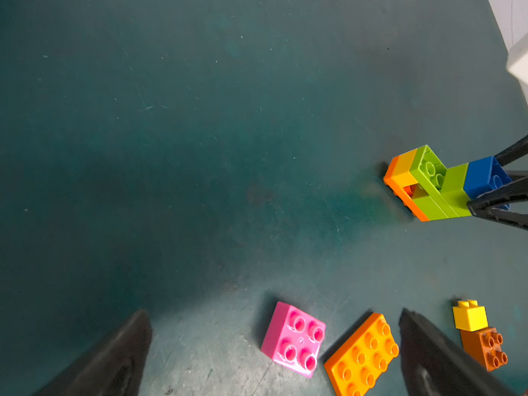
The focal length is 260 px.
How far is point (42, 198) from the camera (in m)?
0.14
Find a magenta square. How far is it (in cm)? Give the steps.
Pixel: (295, 334)
Edge pixels: (267, 329), (319, 348)
Span in pixels = sqrt((319 - 267)^2 + (348 - 329)^2) = 55 px
True span ≈ 3.6 cm
Distance = focal length * true span / span in pixels = 260 * 3.6 / 55 = 17.0 cm
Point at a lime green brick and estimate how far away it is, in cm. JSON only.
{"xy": [453, 193], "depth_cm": 22.1}
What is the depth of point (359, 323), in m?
0.21
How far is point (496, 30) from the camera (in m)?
0.50
